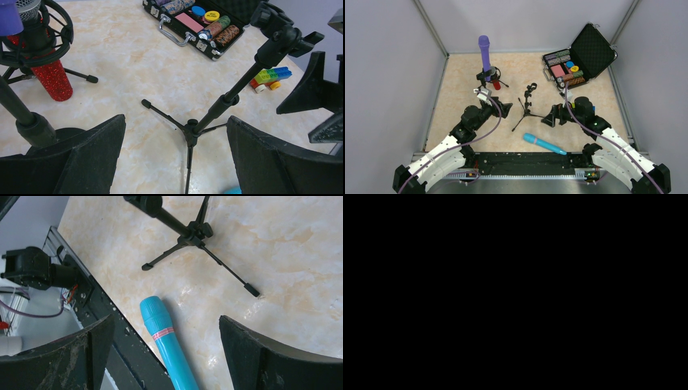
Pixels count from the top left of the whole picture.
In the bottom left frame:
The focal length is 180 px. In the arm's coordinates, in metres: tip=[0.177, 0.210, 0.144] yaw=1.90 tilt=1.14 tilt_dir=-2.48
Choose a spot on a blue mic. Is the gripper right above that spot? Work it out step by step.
Blue mic: at (167, 349)
Spot straight below the gripper: (219, 320)
Error right in the image ~ -0.071 m
Error up in the image ~ -0.044 m
Image right, in the arm's axes = (cos(yaw), sin(yaw)) = (cos(1.90), sin(1.90)) = (-0.323, 0.946)
Image up, in the arm's axes = (-sin(yaw), cos(yaw)) = (-0.946, -0.323)
Move = error right * image right + error up * image up = -0.071 * (-0.323, 0.946) + (-0.044) * (-0.946, -0.323) = (0.065, -0.053) m
New position = tip + move = (0.177, 0.210) + (0.065, -0.053) = (0.242, 0.157) m
Length of the move = sqrt(0.065**2 + (-0.053)**2) = 0.084 m
Lined up (within 0.02 m)? 0.084 >= 0.02, so no
